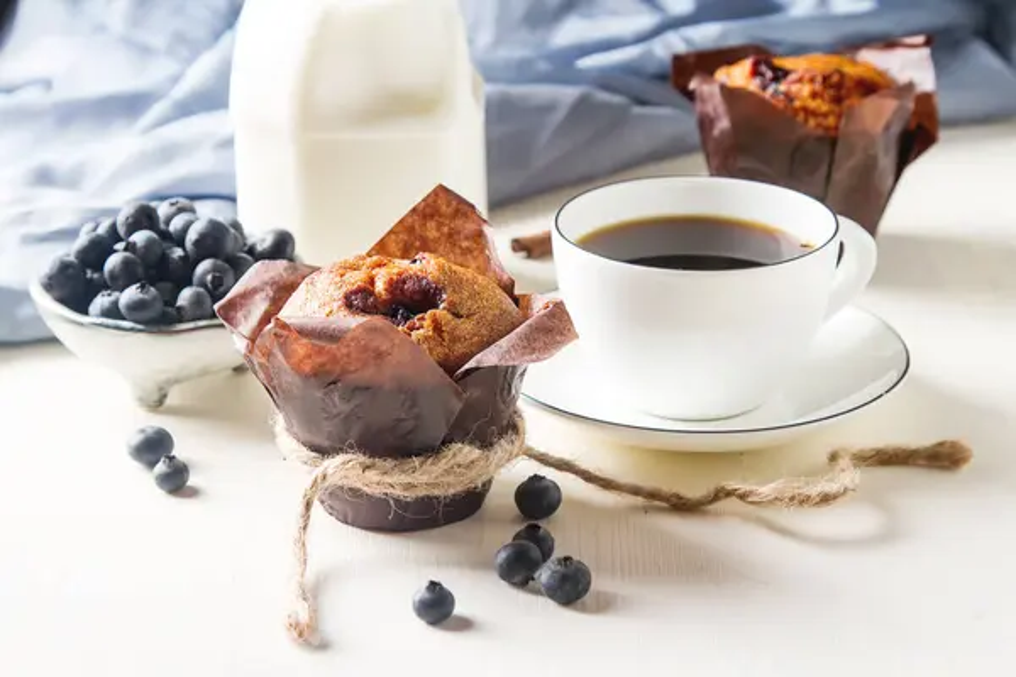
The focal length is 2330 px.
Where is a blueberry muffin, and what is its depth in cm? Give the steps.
Pixel: (414, 303)
Edge pixels: (302, 283), (520, 322)
Apparent size = √((520 − 302)² + (322 − 283)²) = 221 px
Physical size ≈ 7.2 cm
Depth = focal length × physical size ÷ apparent size = 2330 × 7.2 ÷ 221 = 75.9 cm
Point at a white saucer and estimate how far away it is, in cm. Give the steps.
Pixel: (786, 417)
Edge pixels: (532, 403), (905, 373)
Apparent size = √((905 − 532)² + (403 − 373)²) = 374 px
Physical size ≈ 13.1 cm
Depth = focal length × physical size ÷ apparent size = 2330 × 13.1 ÷ 374 = 81.6 cm
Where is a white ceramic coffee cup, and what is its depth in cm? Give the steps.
Pixel: (703, 308)
Edge pixels: (571, 312), (869, 278)
Apparent size = √((869 − 571)² + (312 − 278)²) = 300 px
Physical size ≈ 10.1 cm
Depth = focal length × physical size ÷ apparent size = 2330 × 10.1 ÷ 300 = 78.4 cm
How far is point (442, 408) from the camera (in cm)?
72.7
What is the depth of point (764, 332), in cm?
78.0
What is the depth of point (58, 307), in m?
0.827
